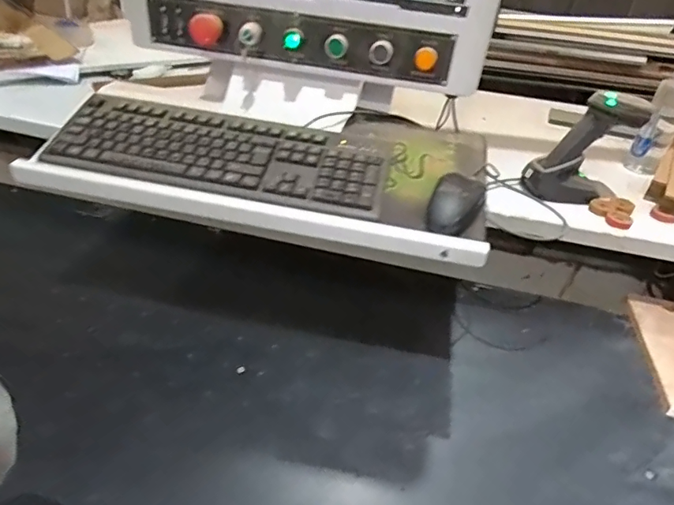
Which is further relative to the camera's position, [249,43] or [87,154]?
[249,43]

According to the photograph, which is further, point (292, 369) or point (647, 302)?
point (647, 302)

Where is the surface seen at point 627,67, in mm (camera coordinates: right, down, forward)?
(1075, -686, 1779)

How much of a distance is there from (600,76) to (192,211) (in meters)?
1.793

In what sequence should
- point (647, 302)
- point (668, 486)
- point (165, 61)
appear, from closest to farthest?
1. point (668, 486)
2. point (647, 302)
3. point (165, 61)

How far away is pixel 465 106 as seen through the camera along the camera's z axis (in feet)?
3.501

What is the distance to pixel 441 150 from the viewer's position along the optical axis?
0.682m

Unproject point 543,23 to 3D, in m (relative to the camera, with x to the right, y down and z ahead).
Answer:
(0.789, -0.876, 1.835)

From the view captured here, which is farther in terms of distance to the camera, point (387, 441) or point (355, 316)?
point (355, 316)

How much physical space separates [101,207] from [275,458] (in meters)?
0.537

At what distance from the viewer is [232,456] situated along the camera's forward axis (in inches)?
20.20

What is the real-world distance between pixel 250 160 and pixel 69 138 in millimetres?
217

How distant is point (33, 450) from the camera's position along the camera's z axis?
18.89 inches

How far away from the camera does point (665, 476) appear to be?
540 millimetres

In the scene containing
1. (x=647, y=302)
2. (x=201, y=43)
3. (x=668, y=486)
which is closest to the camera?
(x=668, y=486)

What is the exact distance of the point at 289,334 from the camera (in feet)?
2.143

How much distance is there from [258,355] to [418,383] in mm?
211

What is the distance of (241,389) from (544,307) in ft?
1.602

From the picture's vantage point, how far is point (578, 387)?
0.633 meters

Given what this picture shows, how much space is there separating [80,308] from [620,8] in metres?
2.200

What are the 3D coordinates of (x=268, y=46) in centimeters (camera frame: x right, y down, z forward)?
(-9.9, -29.8, 69.7)

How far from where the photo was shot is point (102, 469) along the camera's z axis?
0.482 metres

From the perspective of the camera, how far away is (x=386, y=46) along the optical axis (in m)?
0.665
